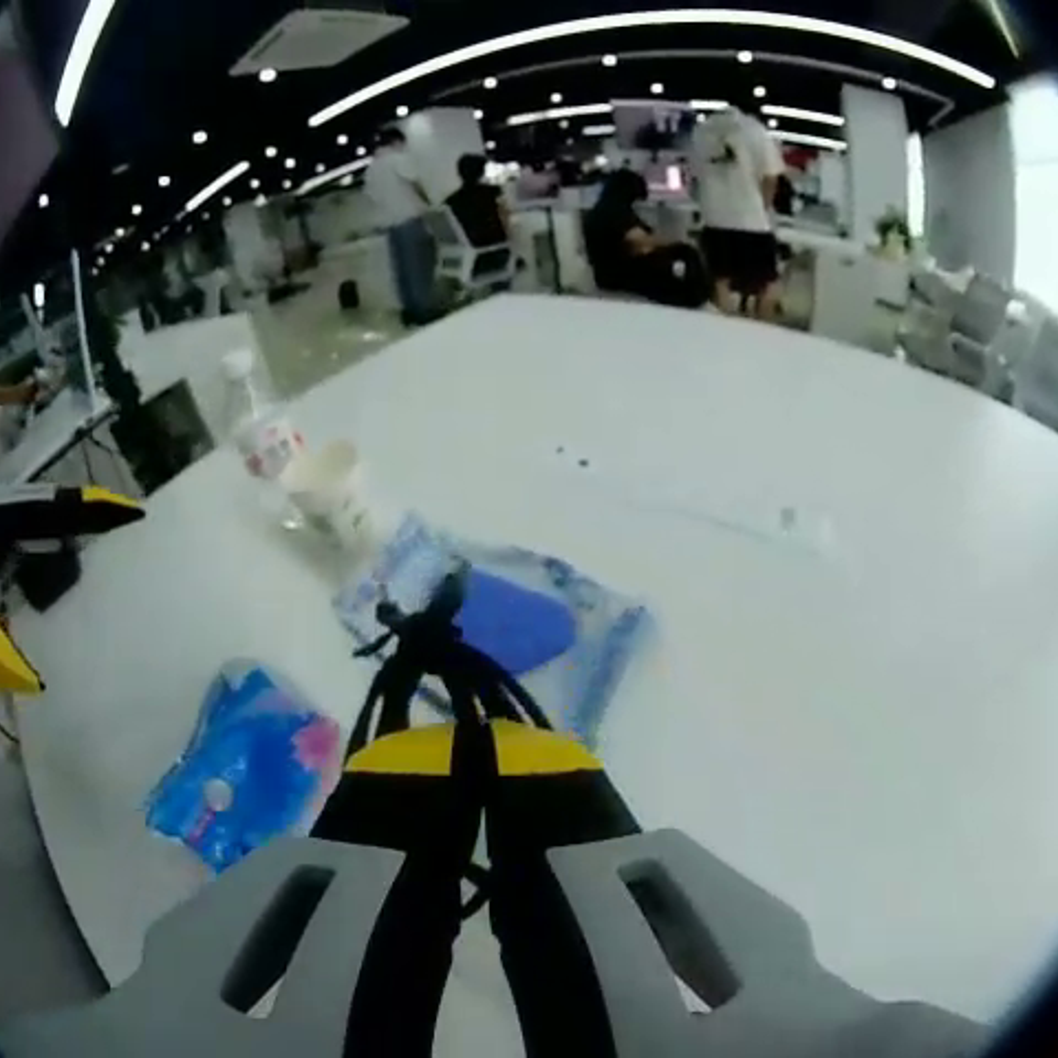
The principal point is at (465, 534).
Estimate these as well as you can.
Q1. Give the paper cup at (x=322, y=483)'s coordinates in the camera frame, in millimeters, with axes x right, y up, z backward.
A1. -117, 30, -356

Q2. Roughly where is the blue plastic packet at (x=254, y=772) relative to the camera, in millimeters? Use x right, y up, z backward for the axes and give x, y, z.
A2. -128, -149, -226

